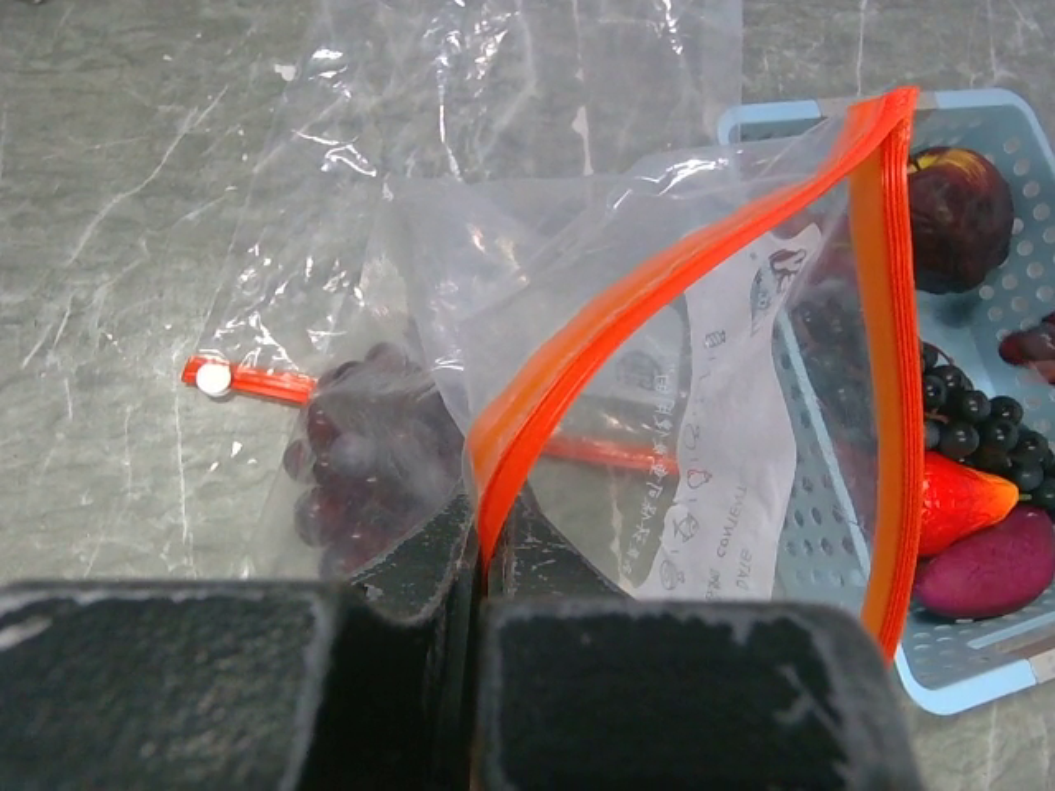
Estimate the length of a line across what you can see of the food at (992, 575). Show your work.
Physical size ~ 4.2 cm
Edge pixels: (969, 536), (1013, 610)
Size in the image = sqrt((1013 - 969)**2 + (610 - 536)**2) = 86 px
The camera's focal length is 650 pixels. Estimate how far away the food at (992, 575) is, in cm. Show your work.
Distance = focal length * physical size / size in the image = 650 * 4.2 / 86 = 31.7 cm
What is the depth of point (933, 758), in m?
0.35
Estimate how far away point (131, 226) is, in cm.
33.0
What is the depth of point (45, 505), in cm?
29.0
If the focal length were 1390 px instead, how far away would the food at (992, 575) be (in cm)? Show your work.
Distance = focal length * physical size / size in the image = 1390 * 4.2 / 86 = 67.9 cm
